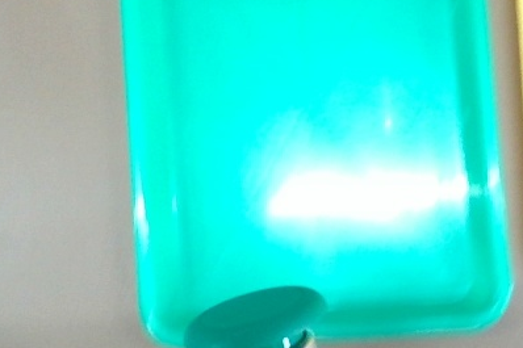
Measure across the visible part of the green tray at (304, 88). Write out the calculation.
Physical size ≈ 24.7 cm
Edge pixels: (131, 139), (494, 114)
Size in the image = √((494 - 131)² + (139 - 114)²) = 364 px
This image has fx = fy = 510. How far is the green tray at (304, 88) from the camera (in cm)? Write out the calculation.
Distance from the camera = focal length × physical size / size in the image = 510 × 24.7 / 364 = 34.6 cm
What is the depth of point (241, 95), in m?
0.37
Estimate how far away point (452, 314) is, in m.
0.34
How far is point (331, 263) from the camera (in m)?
0.36
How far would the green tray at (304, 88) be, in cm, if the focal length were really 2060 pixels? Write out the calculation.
Distance from the camera = focal length × physical size / size in the image = 2060 × 24.7 / 364 = 139.8 cm
